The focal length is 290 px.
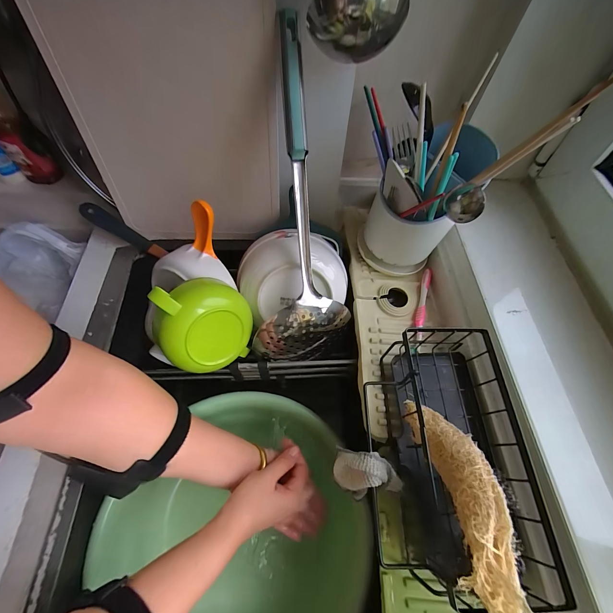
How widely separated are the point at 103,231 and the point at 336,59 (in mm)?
418

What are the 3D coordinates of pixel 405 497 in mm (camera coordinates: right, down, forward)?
(110, 214, 323)

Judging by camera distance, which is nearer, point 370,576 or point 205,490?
point 370,576

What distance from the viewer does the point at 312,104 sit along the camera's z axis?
1.475 feet

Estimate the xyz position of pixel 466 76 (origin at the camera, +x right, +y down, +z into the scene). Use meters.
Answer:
(0.214, -0.309, 0.413)

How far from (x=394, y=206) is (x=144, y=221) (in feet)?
1.261

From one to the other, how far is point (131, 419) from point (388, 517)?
0.937 ft

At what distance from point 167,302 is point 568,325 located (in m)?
0.587

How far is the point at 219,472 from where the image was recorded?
332 mm

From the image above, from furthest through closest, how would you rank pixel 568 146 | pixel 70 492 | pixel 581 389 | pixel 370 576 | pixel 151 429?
pixel 581 389, pixel 568 146, pixel 370 576, pixel 70 492, pixel 151 429

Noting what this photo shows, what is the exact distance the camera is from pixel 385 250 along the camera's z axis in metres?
0.437

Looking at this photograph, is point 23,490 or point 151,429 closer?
point 151,429

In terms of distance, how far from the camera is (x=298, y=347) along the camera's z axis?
15.93 inches

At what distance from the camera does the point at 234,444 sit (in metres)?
0.359

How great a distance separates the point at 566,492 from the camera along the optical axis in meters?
0.461

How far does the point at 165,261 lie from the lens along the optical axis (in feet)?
1.291

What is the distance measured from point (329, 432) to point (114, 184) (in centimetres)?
48.5

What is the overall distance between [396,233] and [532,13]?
258mm

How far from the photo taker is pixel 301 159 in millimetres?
340

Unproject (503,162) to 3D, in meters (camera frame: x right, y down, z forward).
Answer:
(0.203, -0.149, 0.316)

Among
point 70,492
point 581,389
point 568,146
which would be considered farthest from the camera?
point 581,389

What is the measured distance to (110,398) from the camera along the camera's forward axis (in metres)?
0.248

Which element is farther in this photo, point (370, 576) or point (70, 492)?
point (370, 576)
